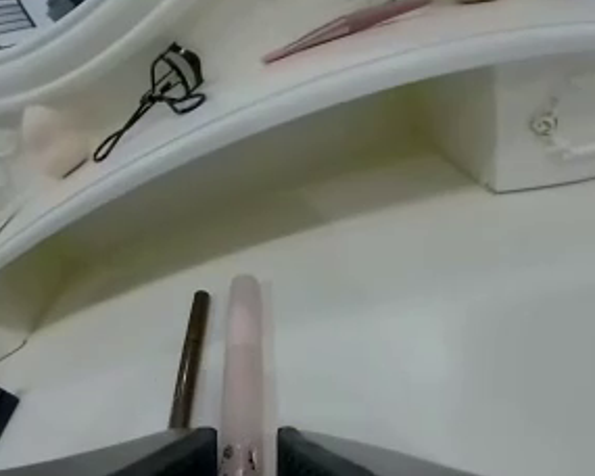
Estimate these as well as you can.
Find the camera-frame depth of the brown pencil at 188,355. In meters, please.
0.149m or so.

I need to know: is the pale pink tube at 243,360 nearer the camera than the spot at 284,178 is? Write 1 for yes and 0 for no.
1

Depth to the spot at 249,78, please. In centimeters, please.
Its depth is about 18.1cm.

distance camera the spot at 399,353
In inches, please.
Roughly 4.9in.

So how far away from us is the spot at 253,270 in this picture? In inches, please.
It's 7.7in away.

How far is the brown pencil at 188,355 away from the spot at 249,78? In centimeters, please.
Around 16.4cm.

